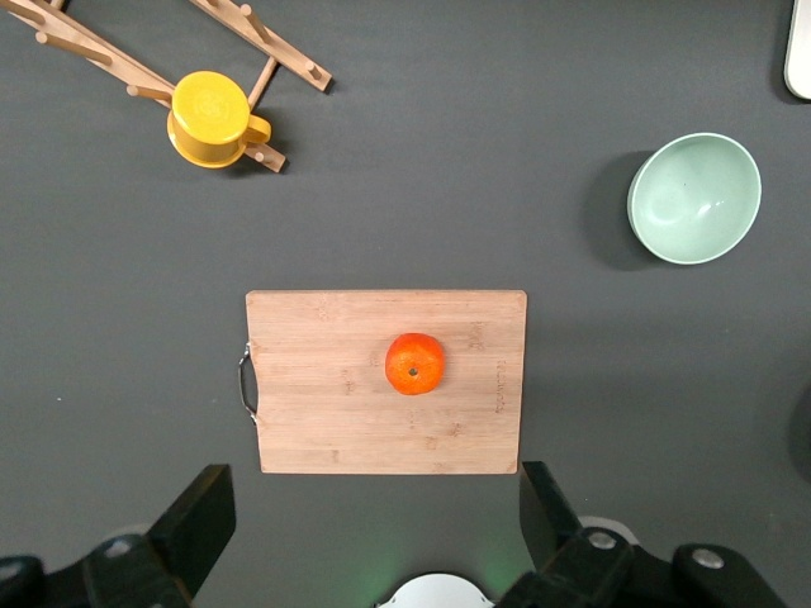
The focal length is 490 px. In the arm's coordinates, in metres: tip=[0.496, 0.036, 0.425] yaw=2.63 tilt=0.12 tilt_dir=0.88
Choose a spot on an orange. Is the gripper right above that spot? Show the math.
Orange: at (415, 357)
Where the gripper would land: (408, 285)
Gap right in the image ≈ 0.007 m
Gap up in the image ≈ -0.068 m
Image right, in the arm's axes = (cos(yaw), sin(yaw)) = (cos(2.63), sin(2.63)) = (-0.872, 0.490)
Image up, in the arm's axes = (-sin(yaw), cos(yaw)) = (-0.490, -0.872)
Move = gap right × image right + gap up × image up = 0.007 × (-0.872, 0.490) + (-0.068) × (-0.490, -0.872) = (0.027, 0.063) m
Goal = tip + move = (0.496, 0.036) + (0.027, 0.063) = (0.523, 0.099) m
Length of the move = √(0.027² + 0.063²) = 0.069 m
Lined up (within 0.02 m)? 0.069 ≥ 0.02, so no
